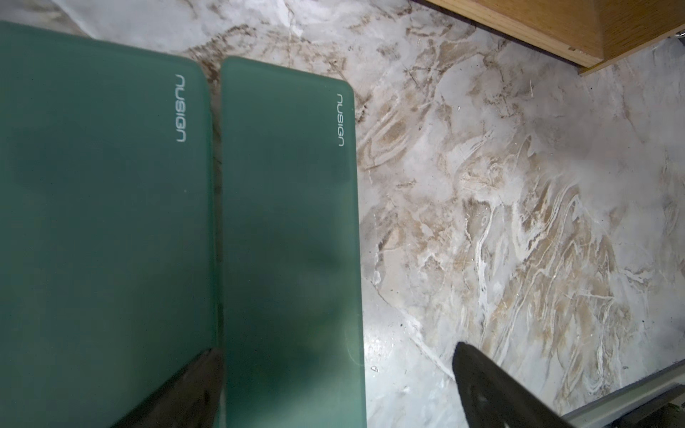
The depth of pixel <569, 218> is 259 mm.
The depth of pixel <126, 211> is 91 mm.
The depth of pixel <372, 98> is 169 mm.
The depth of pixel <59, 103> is 86 mm.
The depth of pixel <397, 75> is 178 mm.
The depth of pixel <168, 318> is 94 mm.
